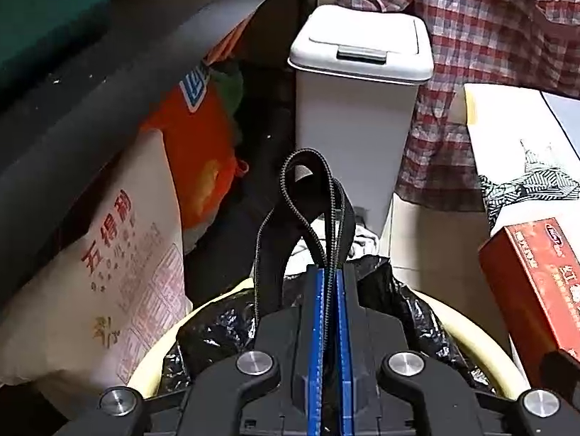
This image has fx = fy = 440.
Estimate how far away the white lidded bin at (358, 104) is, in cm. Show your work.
Physical span ≈ 16.4 cm
Edges: (295, 93), (408, 128)
Apparent span = √((408 − 295)² + (128 − 93)²) = 118 px
Depth = focal length × physical span / apparent span = 440 × 16.4 / 118 = 61.2 cm
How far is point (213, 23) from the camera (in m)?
0.30
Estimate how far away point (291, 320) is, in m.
0.10
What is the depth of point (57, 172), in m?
0.15
